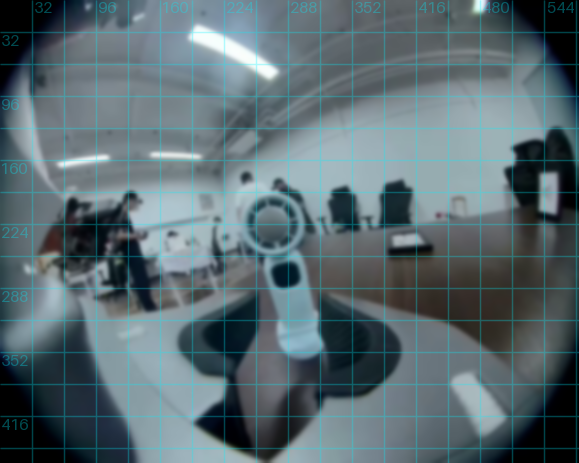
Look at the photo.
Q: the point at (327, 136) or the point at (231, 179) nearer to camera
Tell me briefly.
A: The point at (327, 136) is closer to the camera.
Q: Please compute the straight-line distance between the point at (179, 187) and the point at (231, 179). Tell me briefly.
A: About 1.71 m, straight-line.
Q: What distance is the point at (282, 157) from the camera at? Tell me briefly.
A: About 2.98 m from the camera.
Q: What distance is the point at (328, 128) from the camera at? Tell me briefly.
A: I'd say 2.23 m.
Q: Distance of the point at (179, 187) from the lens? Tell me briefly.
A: 3.53 m or so.
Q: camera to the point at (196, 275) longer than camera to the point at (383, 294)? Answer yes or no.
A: yes
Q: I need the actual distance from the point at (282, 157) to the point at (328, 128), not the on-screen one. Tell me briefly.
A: About 1.21 m.
